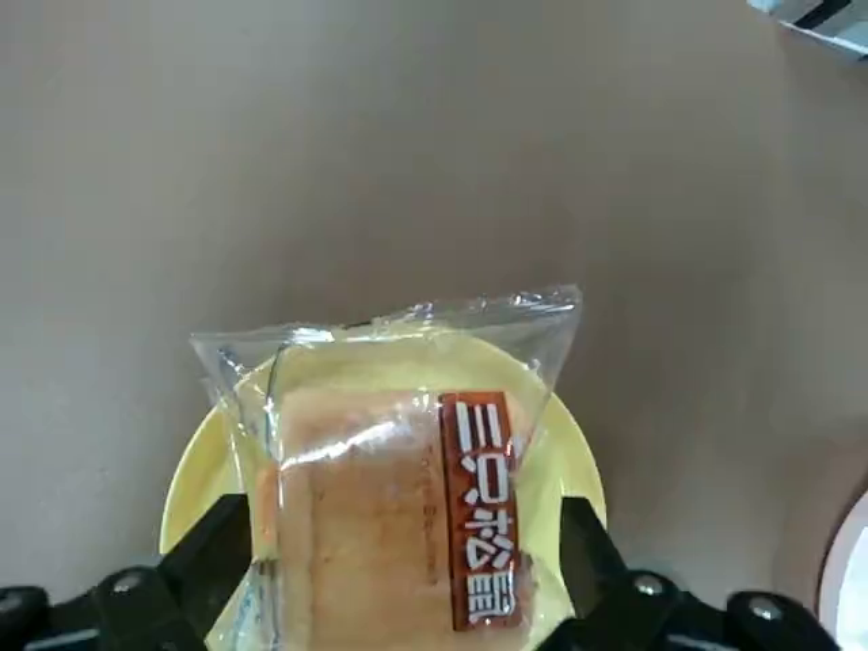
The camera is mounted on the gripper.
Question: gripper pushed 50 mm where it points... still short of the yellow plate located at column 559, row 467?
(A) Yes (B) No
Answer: A

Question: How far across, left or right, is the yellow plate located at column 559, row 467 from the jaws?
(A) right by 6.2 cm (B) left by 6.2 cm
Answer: A

